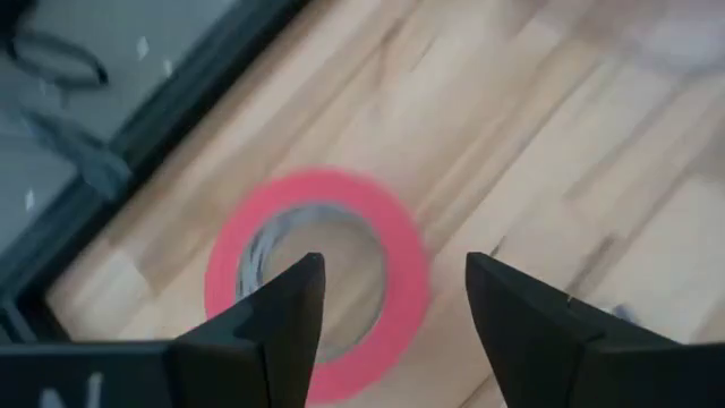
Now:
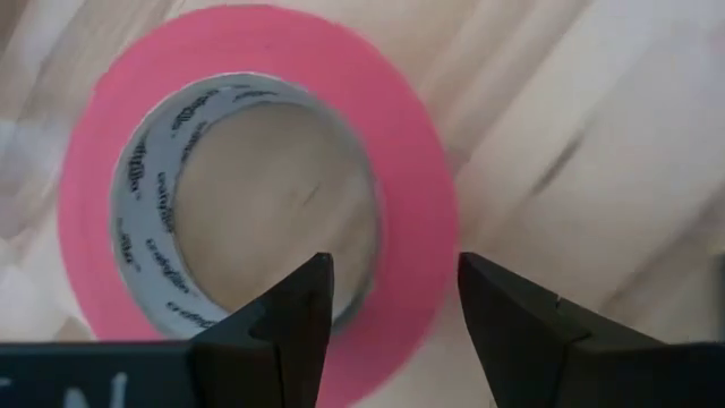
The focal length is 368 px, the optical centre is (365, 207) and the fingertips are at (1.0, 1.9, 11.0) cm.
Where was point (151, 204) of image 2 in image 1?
[254, 270]
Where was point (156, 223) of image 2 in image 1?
[254, 281]
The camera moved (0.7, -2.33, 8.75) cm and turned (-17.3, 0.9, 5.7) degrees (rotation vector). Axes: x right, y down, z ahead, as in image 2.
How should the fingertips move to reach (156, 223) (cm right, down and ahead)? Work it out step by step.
Same point in image 1: (254, 281)
Lens distortion: small
Without the rotation = (254, 281) rotated by (17.3, -0.9, -5.7) degrees = (252, 180)
Parallax in x = 252 - 156 = 96 px
Pixels from centre = 252 - 365 = -113 px
Depth = (focal length × move right - pixels from centre × move ahead) / parallax = (368 × 0.7 - (-113) × 8.75) / 96 = (257.6 - (-988.75)) / 96 = 1246.35 / 96 = 13.0 cm
Right of the camera = (x - centre x) × depth / focal length = (156 - 365) × 13.0 / 368 = -7.4 cm
Down from the camera = (y - centre y) × depth / focal length = (223 - 207) × 13.0 / 368 = 0.6 cm
From the fingertips = (right, down, depth) - fingertips = (-7.4, 0.6, 13.0) - (1.0, 1.9, 11.0) = (-8.4, -1.3, 2.0) cm
Between the fingers? no
